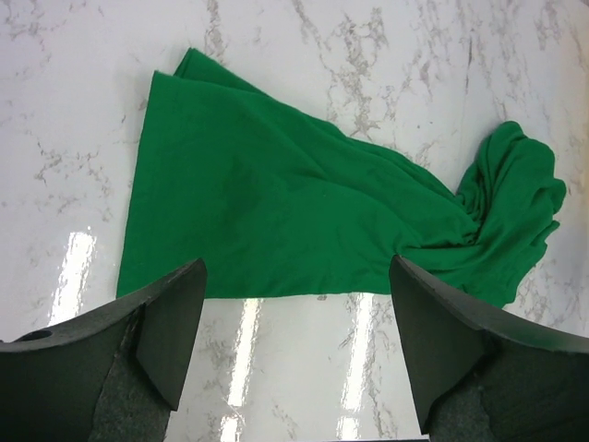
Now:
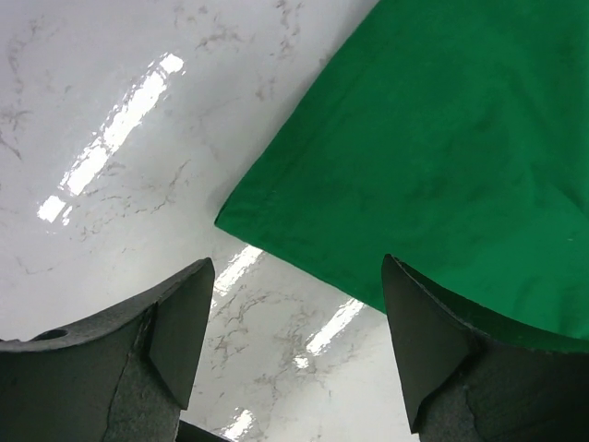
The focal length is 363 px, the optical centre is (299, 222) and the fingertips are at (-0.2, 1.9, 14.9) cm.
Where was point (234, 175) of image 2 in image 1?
[114, 268]
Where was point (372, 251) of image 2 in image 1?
[223, 265]
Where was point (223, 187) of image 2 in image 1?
[112, 277]
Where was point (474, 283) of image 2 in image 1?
[301, 250]
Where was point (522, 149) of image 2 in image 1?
[266, 167]
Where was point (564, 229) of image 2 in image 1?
[317, 192]
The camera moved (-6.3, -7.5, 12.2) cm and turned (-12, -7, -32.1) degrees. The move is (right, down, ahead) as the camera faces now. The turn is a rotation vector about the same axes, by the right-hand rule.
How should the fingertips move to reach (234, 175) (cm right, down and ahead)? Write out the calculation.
In image 1: (114, 268)
Lens distortion: small
Corrected for the turn = (114, 268) rotated by (12, 7, 32.1) degrees = (186, 105)
Shift in y = 105 - 175 = -70 px
Pixels from centre = 105 - 222 = -117 px
Depth = (focal length * move down - pixels from centre * move ahead) / shift = (363 * (-7.5) - (-117) * 12.2) / (-70) = (-2722.5 - (-1427.4)) / (-70) = -1295.1 / (-70) = 18.5 cm
Right of the camera = (x - centre x) * depth / focal length = (234 - 299) * 18.5 / 363 = -3.3 cm
Down from the camera = (y - centre y) * depth / focal length = (175 - 222) * 18.5 / 363 = -2.4 cm
From the fingertips = (right, down, depth) - fingertips = (-3.3, -2.4, 18.5) - (-0.2, 1.9, 14.9) = (-3.1, -4.3, 3.6) cm
If I closed now, would that point be between the fingertips? no
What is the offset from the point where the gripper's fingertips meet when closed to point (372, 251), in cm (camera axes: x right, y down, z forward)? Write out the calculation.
In image 1: (223, 265)
Lens distortion: small
Corrected for the turn = (223, 265) rotated by (12, 7, 32.1) degrees = (276, 158)
Shift in x = 276 - 372 = -96 px
Pixels from centre = 276 - 299 = -23 px
Depth = (focal length * move right - pixels from centre * move ahead) / shift = (363 * (-6.3) - (-23) * 12.2) / (-96) = (-2286.9 - (-280.6)) / (-96) = -2006.3 / (-96) = 20.9 cm
Right of the camera = (x - centre x) * depth / focal length = (372 - 299) * 20.9 / 363 = 4.2 cm
Down from the camera = (y - centre y) * depth / focal length = (251 - 222) * 20.9 / 363 = 1.7 cm
From the fingertips = (right, down, depth) - fingertips = (4.2, 1.7, 20.9) - (-0.2, 1.9, 14.9) = (4.4, -0.2, 6.0) cm
If I closed now, would that point be between the fingertips? no
